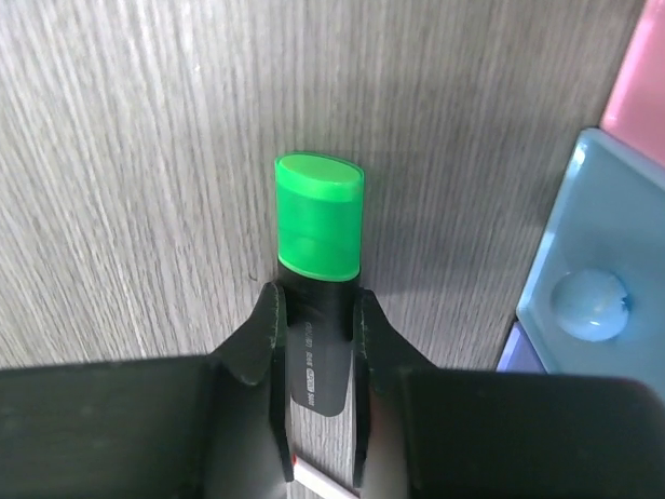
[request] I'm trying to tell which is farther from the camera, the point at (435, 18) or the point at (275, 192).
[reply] the point at (275, 192)
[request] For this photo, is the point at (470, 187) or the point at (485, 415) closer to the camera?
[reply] the point at (485, 415)
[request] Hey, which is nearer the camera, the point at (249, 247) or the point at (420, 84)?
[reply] the point at (420, 84)
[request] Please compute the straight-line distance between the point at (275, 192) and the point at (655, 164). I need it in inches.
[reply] 3.9 inches
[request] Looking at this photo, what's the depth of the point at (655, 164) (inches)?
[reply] 3.9 inches
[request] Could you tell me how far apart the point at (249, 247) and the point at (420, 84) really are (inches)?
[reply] 2.9 inches
